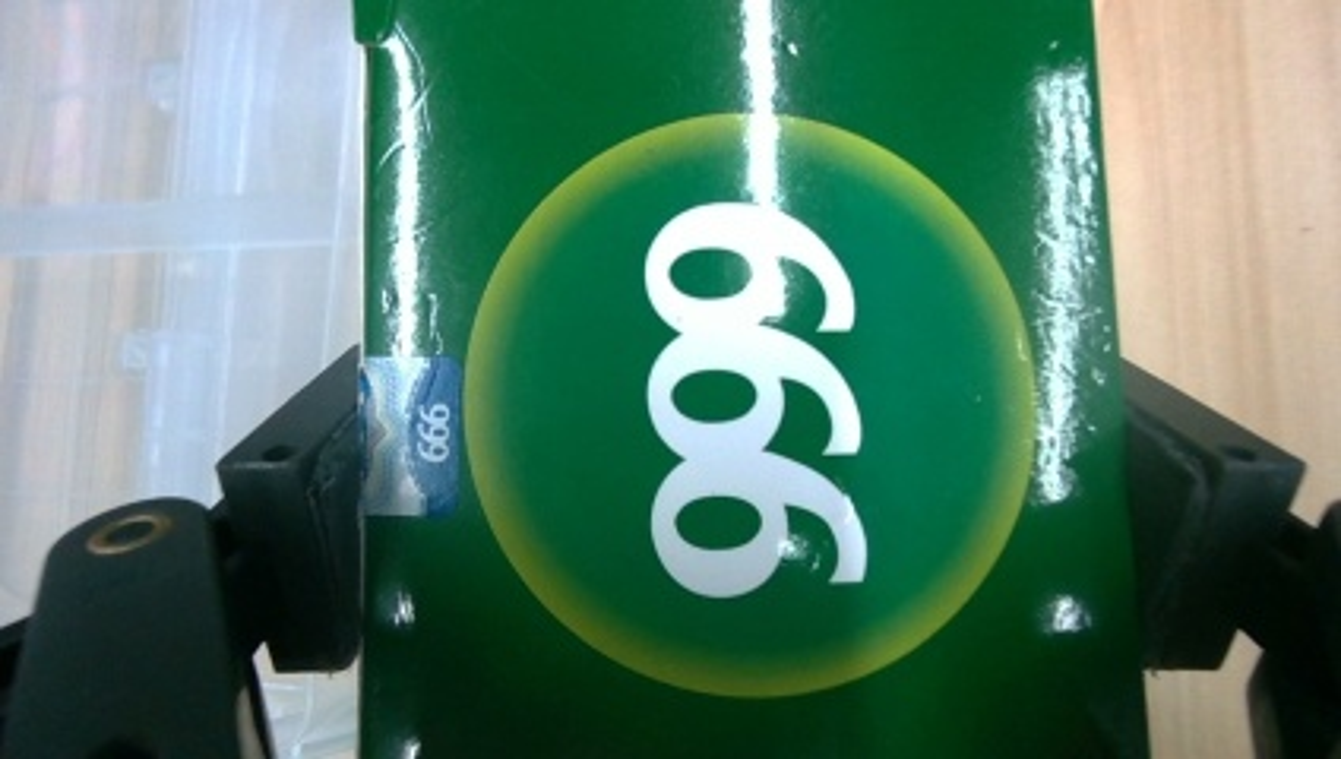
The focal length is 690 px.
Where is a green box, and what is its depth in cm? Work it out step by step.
Location: (747, 510)
Opposite edges: (368, 377), (1118, 377)
Apparent span = 1118 - 368 = 750 px
Physical span: about 8.2 cm
Distance = focal length * physical span / apparent span = 690 * 8.2 / 750 = 7.5 cm
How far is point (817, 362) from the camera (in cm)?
7.4
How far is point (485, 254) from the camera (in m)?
0.075
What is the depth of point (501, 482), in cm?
7.4
